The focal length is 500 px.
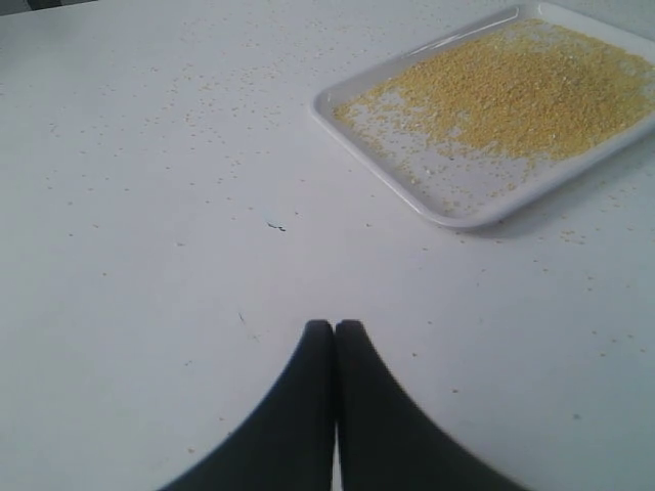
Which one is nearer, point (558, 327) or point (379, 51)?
point (558, 327)

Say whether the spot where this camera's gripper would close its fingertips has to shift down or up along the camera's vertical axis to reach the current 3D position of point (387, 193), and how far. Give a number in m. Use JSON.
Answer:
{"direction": "up", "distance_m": 0.051}

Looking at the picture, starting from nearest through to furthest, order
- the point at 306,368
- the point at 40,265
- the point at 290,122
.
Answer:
the point at 306,368 → the point at 40,265 → the point at 290,122

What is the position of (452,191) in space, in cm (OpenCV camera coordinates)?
(8.2, -2.0, 32.8)

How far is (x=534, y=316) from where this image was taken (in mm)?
258

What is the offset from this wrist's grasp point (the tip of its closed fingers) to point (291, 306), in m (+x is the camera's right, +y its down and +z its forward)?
(-0.021, 0.015, 0.161)

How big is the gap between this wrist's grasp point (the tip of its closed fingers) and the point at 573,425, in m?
0.154

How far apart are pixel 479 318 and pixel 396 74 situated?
0.812 feet

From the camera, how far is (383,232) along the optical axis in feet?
1.025

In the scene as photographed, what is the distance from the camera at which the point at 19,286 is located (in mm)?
317

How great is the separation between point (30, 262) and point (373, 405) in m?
0.322

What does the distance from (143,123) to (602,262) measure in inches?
14.26

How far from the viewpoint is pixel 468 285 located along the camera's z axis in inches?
10.88

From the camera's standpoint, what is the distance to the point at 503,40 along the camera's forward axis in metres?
0.447

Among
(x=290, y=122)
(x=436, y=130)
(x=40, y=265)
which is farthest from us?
(x=290, y=122)

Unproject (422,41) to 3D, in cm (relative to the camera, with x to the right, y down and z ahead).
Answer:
(9.0, -17.1, 47.7)

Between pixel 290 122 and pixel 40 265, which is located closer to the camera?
pixel 40 265

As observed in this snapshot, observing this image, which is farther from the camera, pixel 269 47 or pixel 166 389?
pixel 269 47

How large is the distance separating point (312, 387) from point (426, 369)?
0.566ft

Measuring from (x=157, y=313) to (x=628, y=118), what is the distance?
0.337 m

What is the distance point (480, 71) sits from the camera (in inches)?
16.38

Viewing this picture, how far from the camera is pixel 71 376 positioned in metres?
0.267

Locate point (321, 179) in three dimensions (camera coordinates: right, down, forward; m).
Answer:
(-0.003, -0.030, 0.355)

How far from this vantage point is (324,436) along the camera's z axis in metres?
0.074

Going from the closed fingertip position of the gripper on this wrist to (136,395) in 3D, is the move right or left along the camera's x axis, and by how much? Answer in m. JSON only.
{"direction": "left", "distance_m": 0.097}

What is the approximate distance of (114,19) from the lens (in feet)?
1.998

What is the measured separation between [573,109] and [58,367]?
0.370 m
